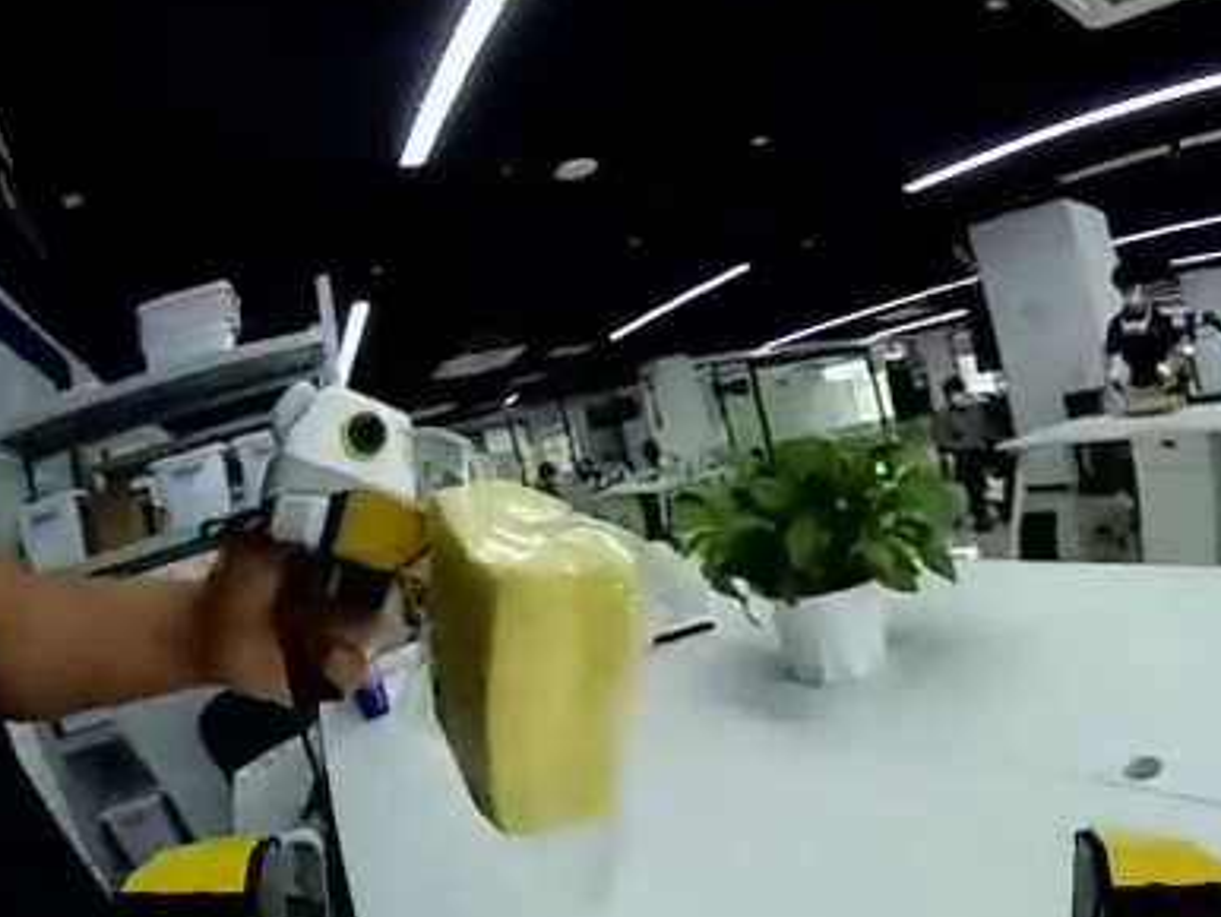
1. In a mirrored copy of the camera image, which side of the plant would the yellow block at [536, 618] appear on: left or right? Return JSON.
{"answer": "right"}
2. If I tell someone to run a cable straight from the camera to one object, which needs more cable, the yellow block at [536, 618] or the plant? Return JSON.
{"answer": "the plant"}
3. Which side of the frame, left or right, is free of the plant? Return JSON.
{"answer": "left"}
4. Which wording, closer to or farther from, turns 'the yellow block at [536, 618] is ___ the lens than the plant' into a correct statement? Return JSON.
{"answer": "closer to"}
